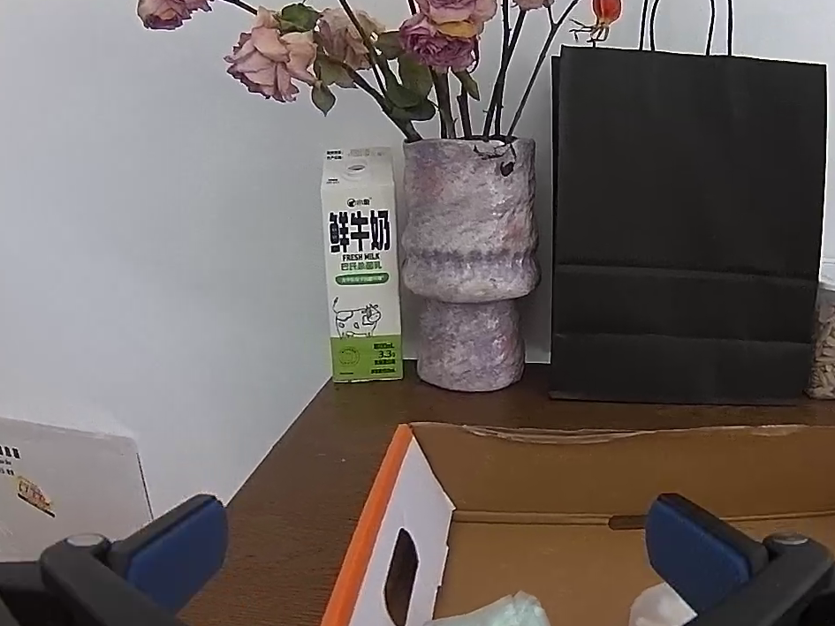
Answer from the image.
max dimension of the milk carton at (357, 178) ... 23.5 centimetres
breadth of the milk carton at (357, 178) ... 7.0 centimetres
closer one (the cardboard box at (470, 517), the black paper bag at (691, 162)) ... the cardboard box
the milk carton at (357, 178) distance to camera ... 62.5 centimetres
